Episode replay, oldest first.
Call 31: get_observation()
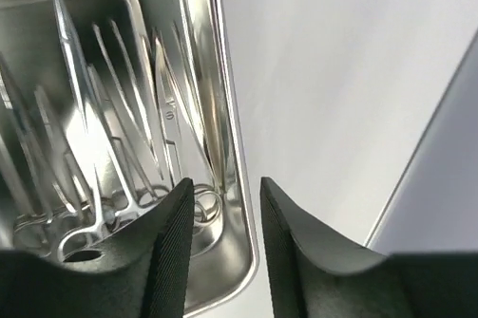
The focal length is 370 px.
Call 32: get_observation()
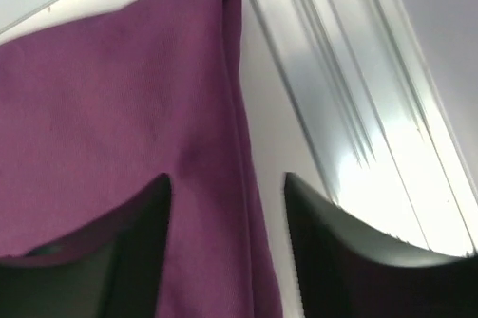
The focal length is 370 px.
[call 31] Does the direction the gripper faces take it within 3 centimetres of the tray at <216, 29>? yep
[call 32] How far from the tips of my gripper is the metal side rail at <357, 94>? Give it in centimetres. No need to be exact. 10 centimetres
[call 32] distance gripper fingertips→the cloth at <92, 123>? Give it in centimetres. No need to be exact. 8 centimetres
